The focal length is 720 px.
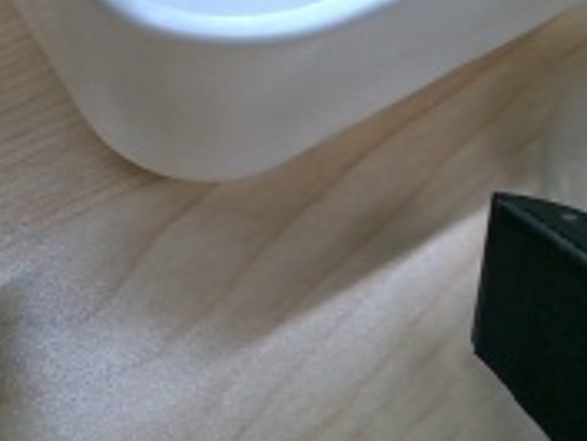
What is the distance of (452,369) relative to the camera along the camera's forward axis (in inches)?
4.61

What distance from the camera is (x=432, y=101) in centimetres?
13.7

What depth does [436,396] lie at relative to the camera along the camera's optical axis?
0.115 m

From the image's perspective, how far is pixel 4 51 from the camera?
12.6 centimetres

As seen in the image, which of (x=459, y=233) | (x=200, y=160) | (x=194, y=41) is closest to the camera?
(x=194, y=41)

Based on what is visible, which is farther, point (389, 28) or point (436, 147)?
point (436, 147)

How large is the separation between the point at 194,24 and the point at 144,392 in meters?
0.060

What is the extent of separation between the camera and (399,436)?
0.111 metres

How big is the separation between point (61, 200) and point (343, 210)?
0.047 m

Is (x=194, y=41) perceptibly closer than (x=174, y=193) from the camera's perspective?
Yes

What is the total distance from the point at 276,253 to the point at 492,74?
56 millimetres

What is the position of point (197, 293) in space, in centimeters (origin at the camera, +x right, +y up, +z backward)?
(-1.5, -1.2, -11.4)

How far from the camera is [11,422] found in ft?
0.332

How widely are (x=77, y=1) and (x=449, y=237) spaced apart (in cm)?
7.7

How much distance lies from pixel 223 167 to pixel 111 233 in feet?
0.075

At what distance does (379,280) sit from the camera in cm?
12.1

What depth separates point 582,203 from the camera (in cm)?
13.3

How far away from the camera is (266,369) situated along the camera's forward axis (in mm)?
111

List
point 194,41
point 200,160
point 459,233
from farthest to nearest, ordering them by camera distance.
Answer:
1. point 459,233
2. point 200,160
3. point 194,41

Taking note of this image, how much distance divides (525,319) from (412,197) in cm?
4.2

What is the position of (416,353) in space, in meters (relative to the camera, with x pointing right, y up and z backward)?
(0.018, -0.020, -0.117)

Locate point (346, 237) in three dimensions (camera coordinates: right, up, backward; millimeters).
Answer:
(8, -3, -123)

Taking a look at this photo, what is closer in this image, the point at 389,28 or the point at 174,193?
the point at 389,28
